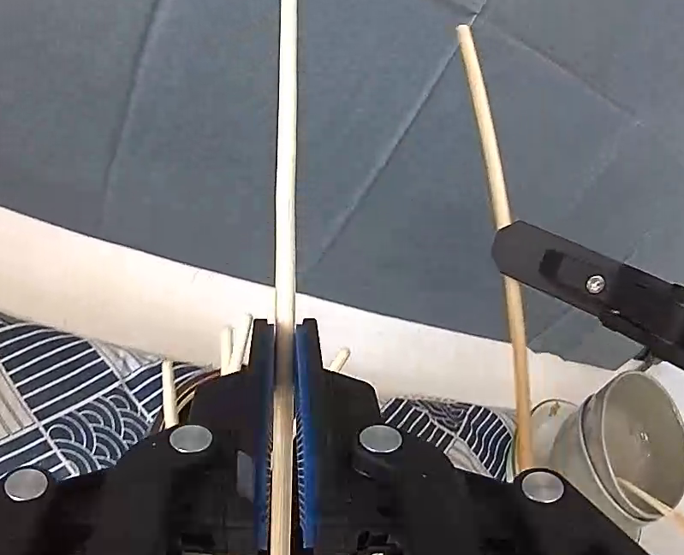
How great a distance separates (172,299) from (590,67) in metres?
0.41

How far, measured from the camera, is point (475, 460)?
1.613ft

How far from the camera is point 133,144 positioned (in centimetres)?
36.9

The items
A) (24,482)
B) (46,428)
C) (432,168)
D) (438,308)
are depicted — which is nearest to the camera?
(24,482)

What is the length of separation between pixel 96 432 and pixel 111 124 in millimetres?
225

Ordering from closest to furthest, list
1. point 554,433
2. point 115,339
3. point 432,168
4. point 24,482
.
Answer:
point 24,482, point 115,339, point 432,168, point 554,433

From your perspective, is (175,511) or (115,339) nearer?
(175,511)

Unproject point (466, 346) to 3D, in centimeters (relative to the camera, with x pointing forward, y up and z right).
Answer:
(62.1, -8.5, 15.0)

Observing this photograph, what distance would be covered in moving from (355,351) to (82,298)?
269 millimetres

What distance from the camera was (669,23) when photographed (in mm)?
362

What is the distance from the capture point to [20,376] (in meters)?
0.32

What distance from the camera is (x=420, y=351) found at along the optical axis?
23.02 inches

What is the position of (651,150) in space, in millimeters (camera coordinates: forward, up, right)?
(460, 116, 318)

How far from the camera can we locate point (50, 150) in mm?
359

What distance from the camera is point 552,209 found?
490 mm

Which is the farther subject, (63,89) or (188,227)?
(188,227)

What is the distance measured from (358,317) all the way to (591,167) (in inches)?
11.12

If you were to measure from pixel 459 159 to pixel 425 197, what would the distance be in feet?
0.15

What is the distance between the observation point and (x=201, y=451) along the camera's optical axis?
3.11 inches

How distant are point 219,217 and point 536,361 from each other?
1.543 ft

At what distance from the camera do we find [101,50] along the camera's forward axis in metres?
0.31

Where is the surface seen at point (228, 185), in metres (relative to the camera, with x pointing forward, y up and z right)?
(0.411, 0.074, -0.091)

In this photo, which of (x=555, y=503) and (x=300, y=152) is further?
(x=300, y=152)
